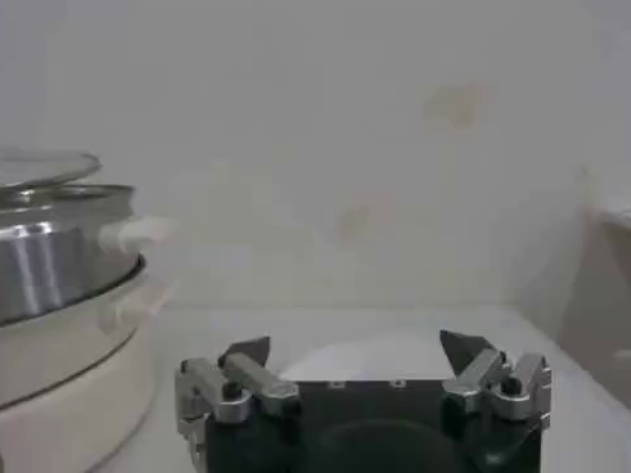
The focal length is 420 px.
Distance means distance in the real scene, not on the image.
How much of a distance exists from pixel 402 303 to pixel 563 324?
0.287 m

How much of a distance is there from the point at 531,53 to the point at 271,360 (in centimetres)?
57.3

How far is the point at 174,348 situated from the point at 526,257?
558 millimetres

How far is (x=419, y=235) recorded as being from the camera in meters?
0.669

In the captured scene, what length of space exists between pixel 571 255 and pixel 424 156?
0.300 meters

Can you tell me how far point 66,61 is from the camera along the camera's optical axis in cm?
63.0

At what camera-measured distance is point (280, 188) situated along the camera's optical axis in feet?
2.162

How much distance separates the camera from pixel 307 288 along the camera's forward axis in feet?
2.270

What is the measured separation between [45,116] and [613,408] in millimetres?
823

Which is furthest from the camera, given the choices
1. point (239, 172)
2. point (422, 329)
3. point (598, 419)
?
point (239, 172)

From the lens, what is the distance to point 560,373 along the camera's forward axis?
1.482 feet

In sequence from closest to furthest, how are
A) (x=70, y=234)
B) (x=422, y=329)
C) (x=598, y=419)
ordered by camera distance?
(x=70, y=234)
(x=598, y=419)
(x=422, y=329)

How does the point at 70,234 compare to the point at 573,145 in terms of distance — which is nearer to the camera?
the point at 70,234

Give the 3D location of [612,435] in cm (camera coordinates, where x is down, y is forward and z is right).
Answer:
(16.3, 32.5, 24.4)

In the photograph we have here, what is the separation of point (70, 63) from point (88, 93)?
0.046 m

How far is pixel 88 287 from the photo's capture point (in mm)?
324

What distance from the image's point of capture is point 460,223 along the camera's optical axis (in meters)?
0.662

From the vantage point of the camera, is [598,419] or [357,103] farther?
[357,103]

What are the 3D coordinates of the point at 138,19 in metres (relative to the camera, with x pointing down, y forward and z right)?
(-0.311, 0.615, -0.254)

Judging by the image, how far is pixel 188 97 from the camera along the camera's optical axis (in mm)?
635

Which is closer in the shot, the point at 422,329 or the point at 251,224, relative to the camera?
the point at 422,329

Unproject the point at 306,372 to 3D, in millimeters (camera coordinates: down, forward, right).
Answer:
(147, 455, -9)

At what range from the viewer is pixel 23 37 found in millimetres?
625
